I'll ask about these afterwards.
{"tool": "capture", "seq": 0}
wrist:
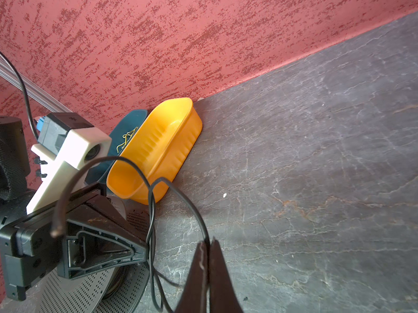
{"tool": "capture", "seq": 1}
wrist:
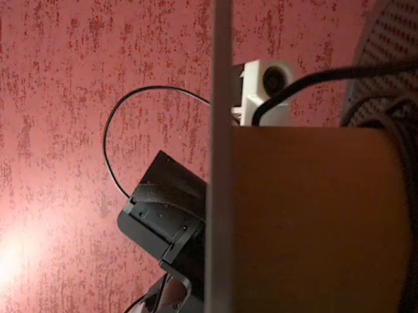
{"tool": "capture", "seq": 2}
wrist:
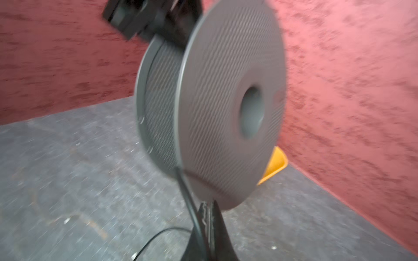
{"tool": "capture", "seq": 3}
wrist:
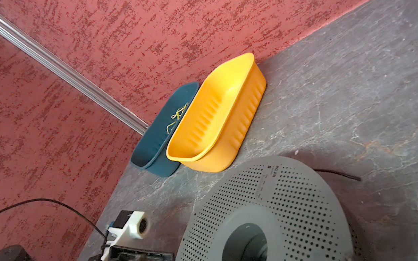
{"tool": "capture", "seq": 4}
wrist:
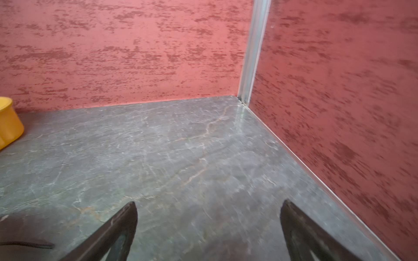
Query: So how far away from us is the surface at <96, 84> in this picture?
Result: The depth of the surface at <96, 84> is 40.7 centimetres.
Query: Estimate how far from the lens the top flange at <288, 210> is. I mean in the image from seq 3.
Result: From the lens, the top flange at <288, 210> is about 18.7 centimetres away.
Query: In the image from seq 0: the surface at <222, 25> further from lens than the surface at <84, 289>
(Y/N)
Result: Y
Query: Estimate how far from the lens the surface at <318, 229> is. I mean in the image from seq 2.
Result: The depth of the surface at <318, 229> is 37.7 centimetres.
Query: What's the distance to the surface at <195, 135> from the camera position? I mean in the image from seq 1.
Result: The camera is separated from the surface at <195, 135> by 69.6 centimetres.
